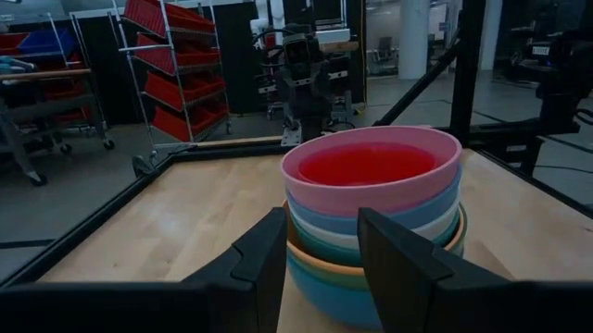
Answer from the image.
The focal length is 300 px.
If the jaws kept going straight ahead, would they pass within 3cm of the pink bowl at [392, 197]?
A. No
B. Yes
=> A. No
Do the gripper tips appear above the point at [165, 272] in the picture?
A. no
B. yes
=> B. yes
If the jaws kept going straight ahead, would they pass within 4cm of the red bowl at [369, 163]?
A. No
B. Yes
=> A. No
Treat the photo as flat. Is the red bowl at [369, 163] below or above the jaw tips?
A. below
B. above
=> B. above
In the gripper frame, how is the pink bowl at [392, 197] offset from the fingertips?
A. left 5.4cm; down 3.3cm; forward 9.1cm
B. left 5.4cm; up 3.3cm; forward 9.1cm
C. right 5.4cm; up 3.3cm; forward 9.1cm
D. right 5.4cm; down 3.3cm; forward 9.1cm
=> D. right 5.4cm; down 3.3cm; forward 9.1cm
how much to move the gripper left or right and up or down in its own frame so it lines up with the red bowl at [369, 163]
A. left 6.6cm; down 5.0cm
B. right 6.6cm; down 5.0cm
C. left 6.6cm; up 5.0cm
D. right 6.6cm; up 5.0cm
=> B. right 6.6cm; down 5.0cm
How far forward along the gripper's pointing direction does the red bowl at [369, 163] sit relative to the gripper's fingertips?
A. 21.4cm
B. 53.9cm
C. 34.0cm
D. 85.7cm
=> A. 21.4cm
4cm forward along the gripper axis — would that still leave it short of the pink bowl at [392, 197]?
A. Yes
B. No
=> A. Yes
